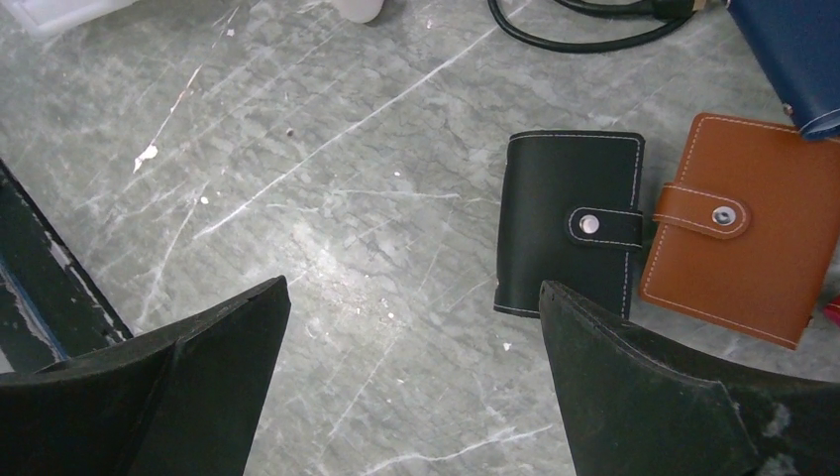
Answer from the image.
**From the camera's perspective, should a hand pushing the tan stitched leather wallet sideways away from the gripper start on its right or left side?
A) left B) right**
A)

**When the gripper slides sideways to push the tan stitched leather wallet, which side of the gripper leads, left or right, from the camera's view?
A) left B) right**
B)

